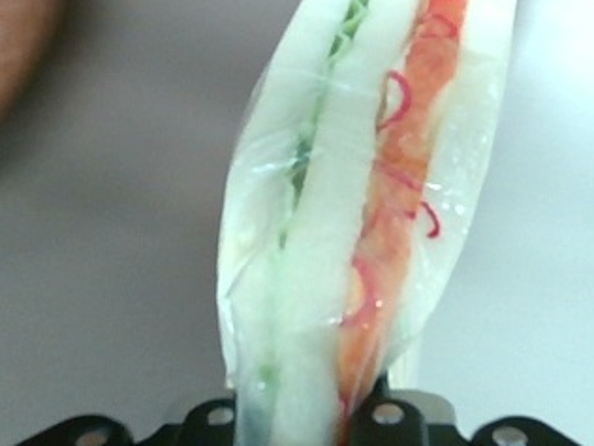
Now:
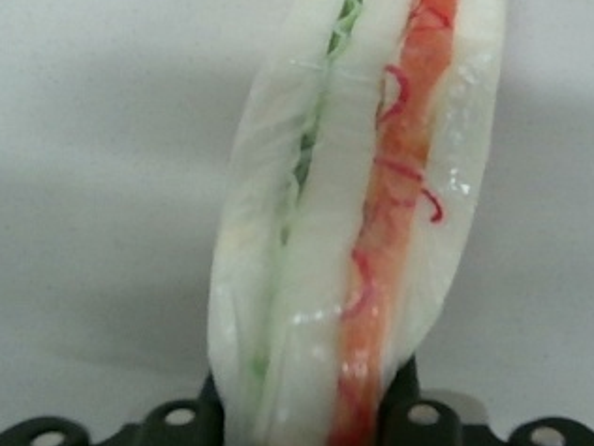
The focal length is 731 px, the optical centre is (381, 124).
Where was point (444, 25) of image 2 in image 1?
moved
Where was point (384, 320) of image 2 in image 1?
moved
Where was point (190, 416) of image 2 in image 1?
on the gripper
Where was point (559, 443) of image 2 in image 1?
on the gripper
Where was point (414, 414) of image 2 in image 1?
on the gripper
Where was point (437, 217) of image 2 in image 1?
moved
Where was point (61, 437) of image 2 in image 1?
on the gripper
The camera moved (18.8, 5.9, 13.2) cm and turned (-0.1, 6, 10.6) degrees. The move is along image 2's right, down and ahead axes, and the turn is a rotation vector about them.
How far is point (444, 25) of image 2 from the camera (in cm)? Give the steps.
Same point in image 1: it moved, so can't triangulate
Estimated depth: about 15.4 cm
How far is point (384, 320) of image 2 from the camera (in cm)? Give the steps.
Same point in image 1: it moved, so can't triangulate
Estimated depth: about 12.5 cm
